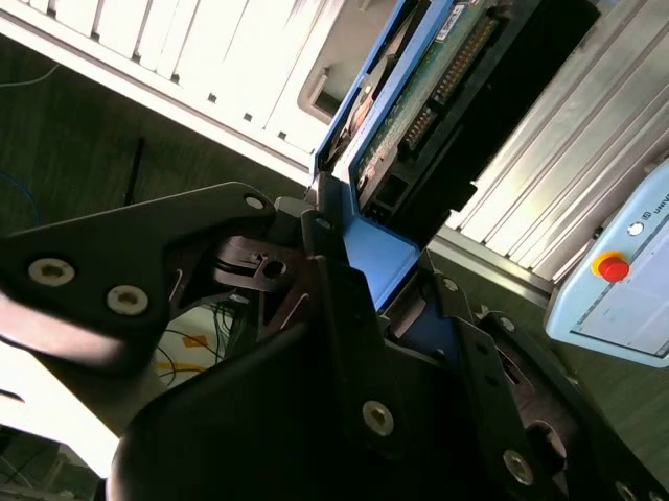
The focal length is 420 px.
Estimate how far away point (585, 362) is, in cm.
180.9
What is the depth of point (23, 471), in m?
1.88
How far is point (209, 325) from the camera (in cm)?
146.5
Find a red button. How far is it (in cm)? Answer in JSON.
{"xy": [614, 268], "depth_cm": 46.6}
